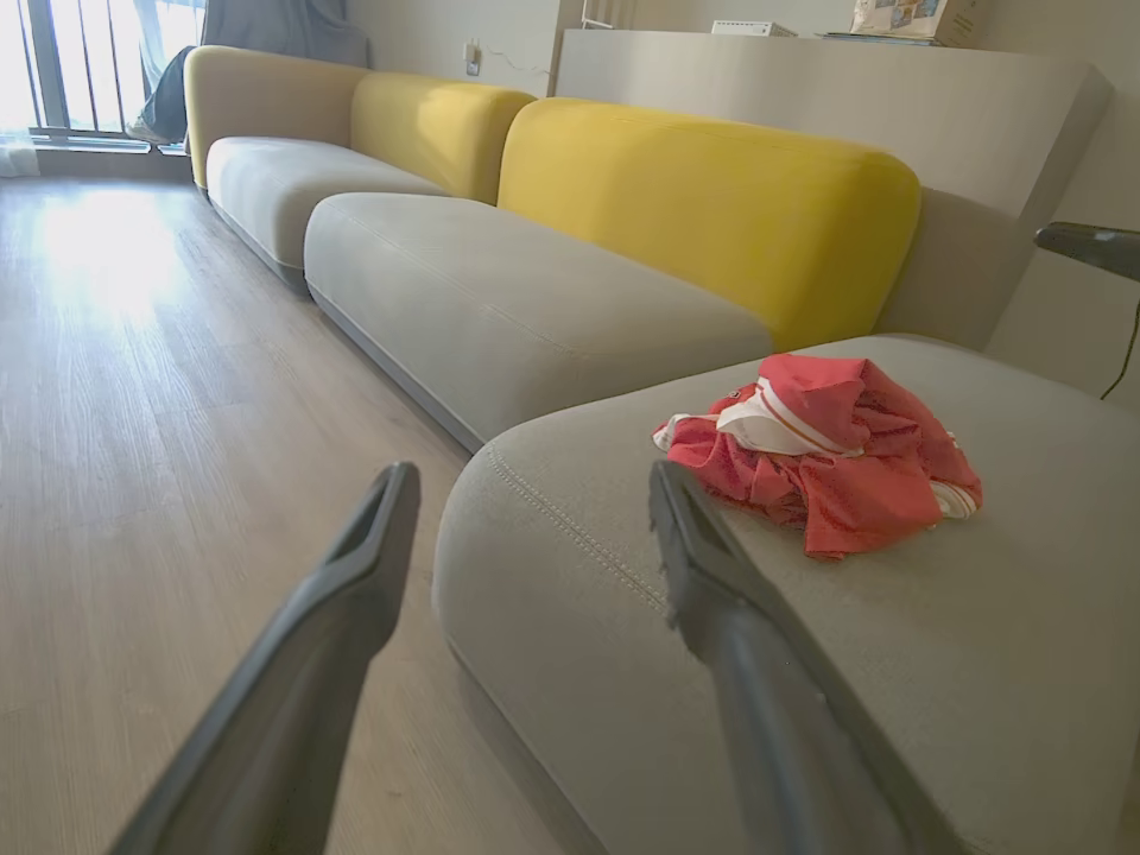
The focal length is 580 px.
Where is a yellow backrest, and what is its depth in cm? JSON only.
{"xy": [767, 211], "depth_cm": 112.2}
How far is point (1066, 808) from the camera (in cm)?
30.8
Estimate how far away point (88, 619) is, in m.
0.695
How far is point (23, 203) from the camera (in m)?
2.160
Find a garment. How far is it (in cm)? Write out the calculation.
Pixel: (819, 447)
Edges: (777, 522), (888, 378)
Span in the image = √((888 - 777)² + (522 - 378)²) = 182 px
Real span ≈ 13.9 cm
Distance = focal length · real span / span in the image = 580 · 13.9 / 182 = 44.3 cm
